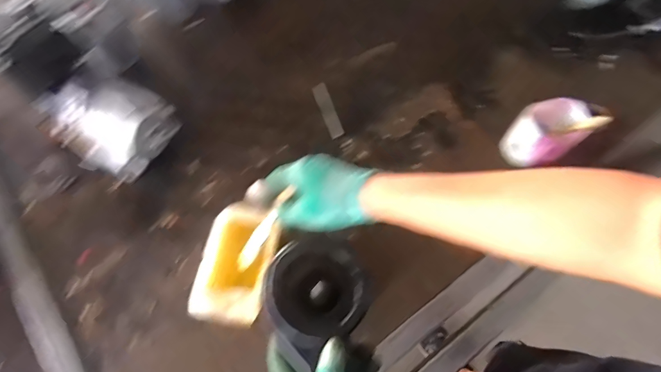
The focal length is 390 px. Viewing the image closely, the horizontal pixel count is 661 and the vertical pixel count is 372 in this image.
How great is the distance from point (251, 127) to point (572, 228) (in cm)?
55.4

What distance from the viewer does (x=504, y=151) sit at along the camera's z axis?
69.4 cm

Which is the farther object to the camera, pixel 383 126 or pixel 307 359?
pixel 383 126

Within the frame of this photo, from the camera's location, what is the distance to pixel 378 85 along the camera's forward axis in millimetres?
768

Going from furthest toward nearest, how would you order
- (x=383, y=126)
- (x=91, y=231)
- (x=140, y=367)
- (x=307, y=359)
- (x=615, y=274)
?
(x=383, y=126) > (x=91, y=231) > (x=140, y=367) > (x=307, y=359) > (x=615, y=274)

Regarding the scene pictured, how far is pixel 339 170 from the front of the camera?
432mm

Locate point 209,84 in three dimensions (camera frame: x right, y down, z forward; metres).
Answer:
(-0.240, -0.202, 0.769)

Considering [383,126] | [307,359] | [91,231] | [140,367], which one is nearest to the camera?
[307,359]

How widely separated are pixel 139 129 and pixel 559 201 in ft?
1.87

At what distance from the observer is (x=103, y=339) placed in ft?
1.84

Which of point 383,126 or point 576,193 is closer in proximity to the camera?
point 576,193

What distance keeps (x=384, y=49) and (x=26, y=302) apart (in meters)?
0.72

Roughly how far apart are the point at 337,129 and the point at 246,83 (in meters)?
0.21

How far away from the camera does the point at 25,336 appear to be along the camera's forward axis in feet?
1.82

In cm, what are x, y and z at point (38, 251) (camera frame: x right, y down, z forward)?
(-45.0, 10.0, 59.1)

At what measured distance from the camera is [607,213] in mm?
318

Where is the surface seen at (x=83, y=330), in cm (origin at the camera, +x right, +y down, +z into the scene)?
(-36.3, 21.3, 56.4)

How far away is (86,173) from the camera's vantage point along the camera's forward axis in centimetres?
65.1

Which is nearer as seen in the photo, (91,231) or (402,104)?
(91,231)

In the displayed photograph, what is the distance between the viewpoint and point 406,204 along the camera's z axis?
40.2cm

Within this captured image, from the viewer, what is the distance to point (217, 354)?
1.804 feet

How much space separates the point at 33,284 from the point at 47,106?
276mm

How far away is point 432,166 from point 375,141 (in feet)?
0.37
